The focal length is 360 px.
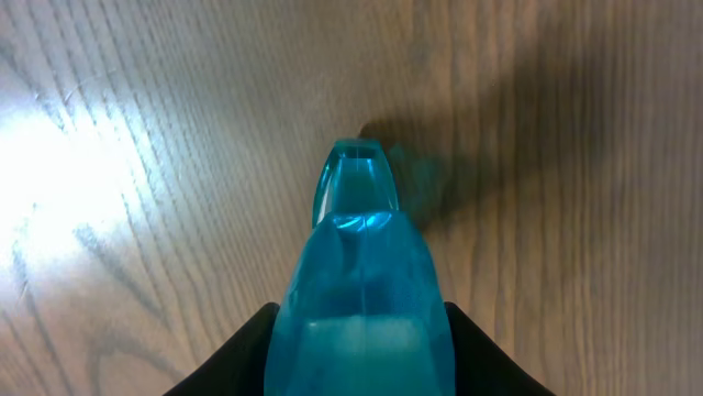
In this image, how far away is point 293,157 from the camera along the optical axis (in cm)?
19.7

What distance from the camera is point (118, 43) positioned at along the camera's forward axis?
173 mm

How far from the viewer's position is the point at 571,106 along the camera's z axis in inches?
7.83

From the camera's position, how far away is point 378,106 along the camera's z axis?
19.2cm

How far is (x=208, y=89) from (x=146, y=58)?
0.032 m

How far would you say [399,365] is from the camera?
0.213ft

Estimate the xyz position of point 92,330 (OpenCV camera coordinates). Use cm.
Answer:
(-16.4, 8.2, 22.1)

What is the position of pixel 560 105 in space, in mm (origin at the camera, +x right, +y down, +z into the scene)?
(116, -52, 199)

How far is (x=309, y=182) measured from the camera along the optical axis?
0.202 m

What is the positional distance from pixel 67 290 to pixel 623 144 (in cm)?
34.2

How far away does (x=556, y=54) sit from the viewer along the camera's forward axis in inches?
7.47

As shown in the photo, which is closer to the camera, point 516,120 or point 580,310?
point 516,120

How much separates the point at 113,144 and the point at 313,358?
0.181m

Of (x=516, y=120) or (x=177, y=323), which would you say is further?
(x=177, y=323)

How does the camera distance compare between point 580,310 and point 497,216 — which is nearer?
point 497,216

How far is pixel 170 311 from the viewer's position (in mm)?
221

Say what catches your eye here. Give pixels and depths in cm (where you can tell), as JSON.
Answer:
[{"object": "teal bottle", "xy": [360, 270]}, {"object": "counter", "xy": [121, 165], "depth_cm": 19.1}]

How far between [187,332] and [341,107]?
0.560ft
